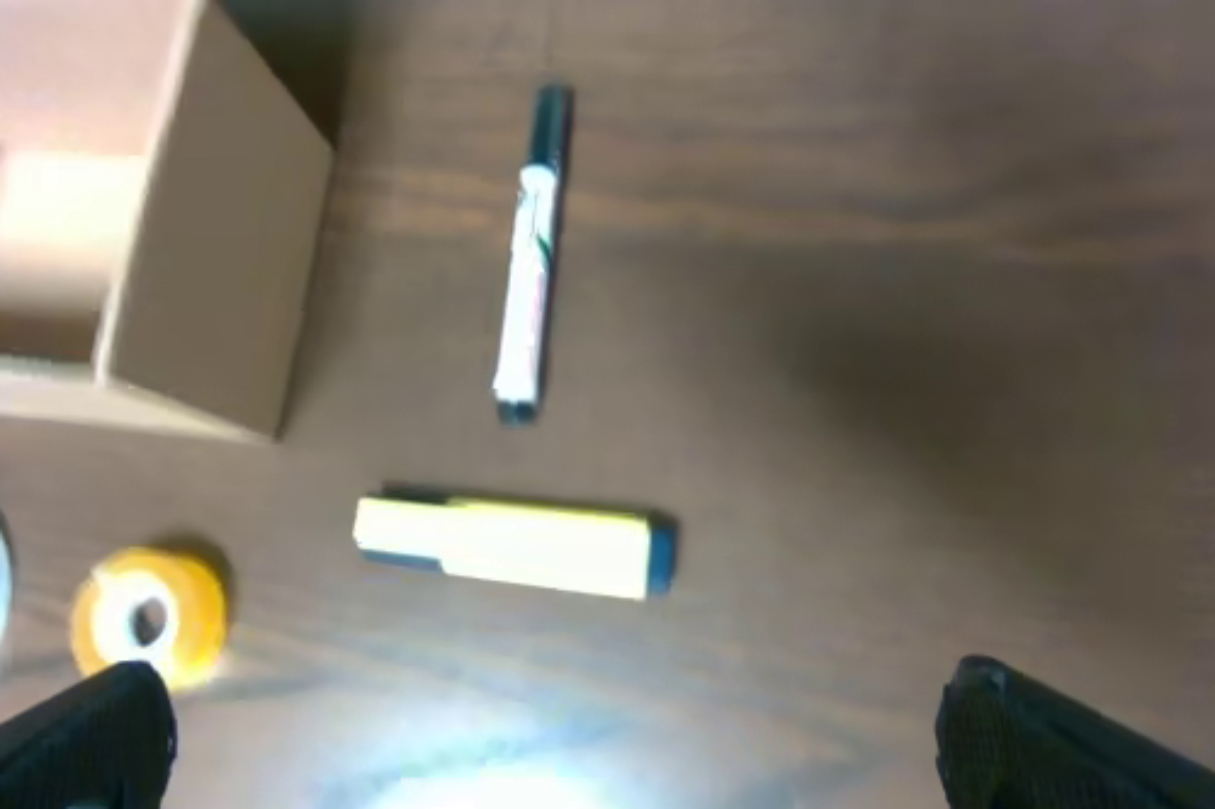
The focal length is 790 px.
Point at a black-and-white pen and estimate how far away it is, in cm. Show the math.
Pixel: (528, 253)
Edges: (514, 424), (551, 84)
Apparent size = √((551 − 514)² + (424 − 84)²) = 342 px
Actual size ≈ 14.2 cm
Depth = focal length × actual size / apparent size = 790 × 14.2 / 342 = 32.8 cm
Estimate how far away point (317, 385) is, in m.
0.33
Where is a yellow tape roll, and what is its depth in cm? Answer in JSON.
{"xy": [151, 611], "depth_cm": 31.9}
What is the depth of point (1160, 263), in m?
0.27
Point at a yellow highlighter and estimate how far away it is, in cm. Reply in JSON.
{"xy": [513, 547], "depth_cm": 28.3}
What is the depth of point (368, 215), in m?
0.34
